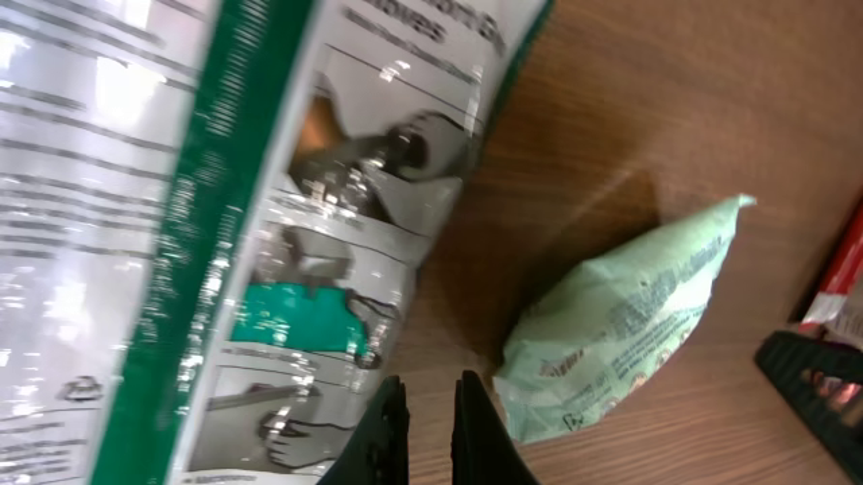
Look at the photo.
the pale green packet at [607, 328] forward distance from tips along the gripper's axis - 6.7 centimeters
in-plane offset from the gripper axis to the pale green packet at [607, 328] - right by 6.8 centimeters, down by 3.2 centimeters
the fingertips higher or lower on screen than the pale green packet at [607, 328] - lower
